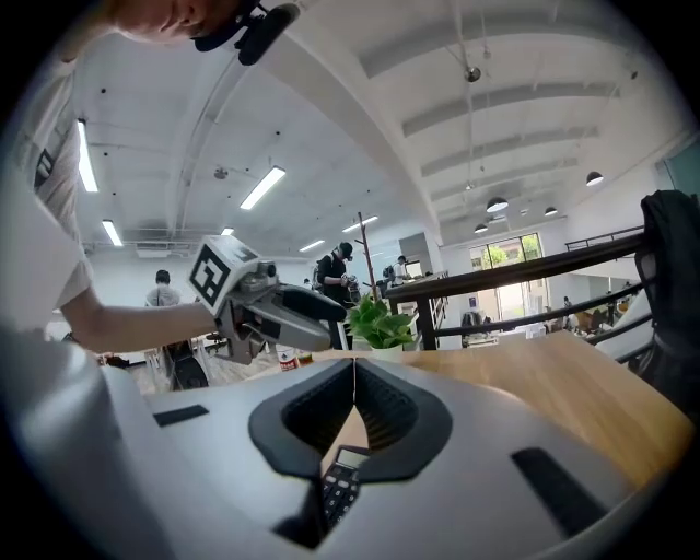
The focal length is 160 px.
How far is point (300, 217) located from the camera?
17.539 ft

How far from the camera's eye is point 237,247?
192 millimetres

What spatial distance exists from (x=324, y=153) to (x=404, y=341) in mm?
3694

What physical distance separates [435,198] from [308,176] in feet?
13.645

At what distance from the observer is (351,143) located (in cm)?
274.5

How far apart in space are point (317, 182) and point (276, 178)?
1.902m

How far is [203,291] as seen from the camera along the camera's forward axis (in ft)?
0.510

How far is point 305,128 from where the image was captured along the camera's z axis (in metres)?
2.157

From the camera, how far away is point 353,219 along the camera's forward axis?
6345 millimetres

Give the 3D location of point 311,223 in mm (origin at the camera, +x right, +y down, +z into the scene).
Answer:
(-1591, -2115, 6065)

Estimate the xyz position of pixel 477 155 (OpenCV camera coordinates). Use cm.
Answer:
(315.1, -311.2, 301.0)

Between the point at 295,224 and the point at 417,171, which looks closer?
the point at 417,171

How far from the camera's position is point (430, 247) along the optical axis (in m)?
5.342

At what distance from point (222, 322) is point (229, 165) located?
3.828 metres

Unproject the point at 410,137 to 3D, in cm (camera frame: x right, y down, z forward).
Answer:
(118.6, -290.0, 267.6)

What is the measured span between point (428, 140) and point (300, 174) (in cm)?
294.2

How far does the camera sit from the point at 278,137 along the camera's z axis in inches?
85.54

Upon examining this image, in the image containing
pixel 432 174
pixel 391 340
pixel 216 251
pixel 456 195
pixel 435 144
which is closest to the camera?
pixel 216 251

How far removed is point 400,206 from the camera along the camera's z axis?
213.85 inches

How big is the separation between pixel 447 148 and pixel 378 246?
3.954 meters

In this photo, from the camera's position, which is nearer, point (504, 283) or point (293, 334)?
point (293, 334)

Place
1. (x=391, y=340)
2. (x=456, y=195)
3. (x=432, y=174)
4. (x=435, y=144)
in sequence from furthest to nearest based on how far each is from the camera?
(x=456, y=195)
(x=432, y=174)
(x=435, y=144)
(x=391, y=340)

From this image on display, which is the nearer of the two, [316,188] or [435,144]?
[435,144]
